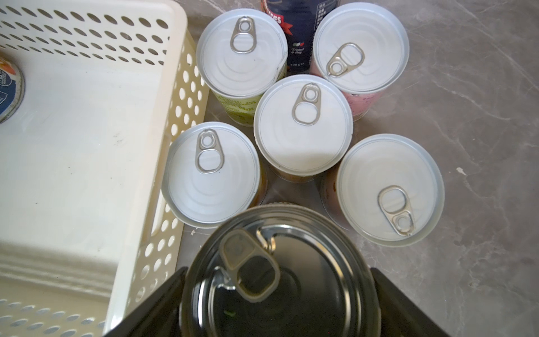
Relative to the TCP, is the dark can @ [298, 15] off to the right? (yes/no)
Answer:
Yes
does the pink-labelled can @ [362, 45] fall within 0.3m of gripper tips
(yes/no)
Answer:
Yes
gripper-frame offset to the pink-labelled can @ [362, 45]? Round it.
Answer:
7cm to the right; 10cm up; 12cm forward
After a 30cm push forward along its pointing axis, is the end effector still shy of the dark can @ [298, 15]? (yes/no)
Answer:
No
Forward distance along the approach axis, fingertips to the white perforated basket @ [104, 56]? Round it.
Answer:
Roughly 17cm
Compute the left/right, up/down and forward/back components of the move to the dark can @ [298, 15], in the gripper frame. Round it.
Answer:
2cm to the right; 12cm up; 12cm forward
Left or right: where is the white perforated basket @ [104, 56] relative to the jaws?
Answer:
Left
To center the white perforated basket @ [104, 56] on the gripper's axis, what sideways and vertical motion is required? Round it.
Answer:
19cm to the left; 10cm up
